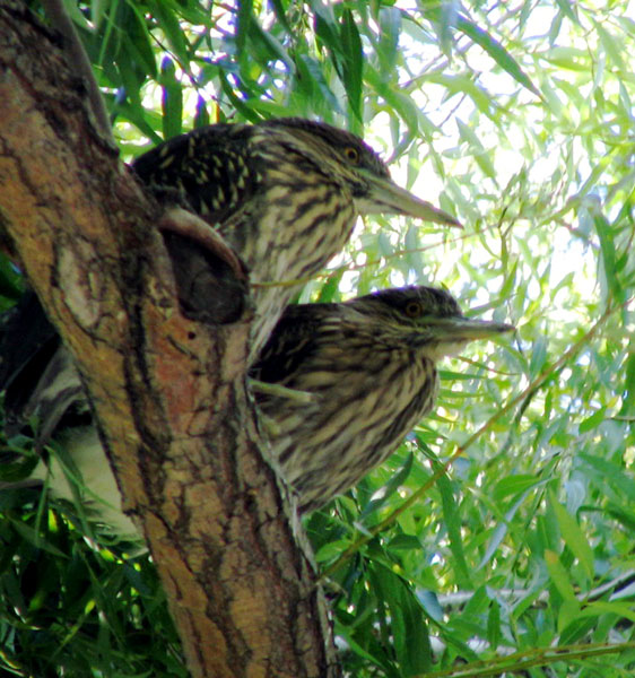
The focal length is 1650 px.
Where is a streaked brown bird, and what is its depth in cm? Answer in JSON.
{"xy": [275, 201], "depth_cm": 108.6}
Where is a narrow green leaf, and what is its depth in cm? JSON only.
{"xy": [453, 530], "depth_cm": 108.0}
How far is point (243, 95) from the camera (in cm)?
113.1
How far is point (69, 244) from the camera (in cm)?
79.8
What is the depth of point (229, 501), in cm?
86.2
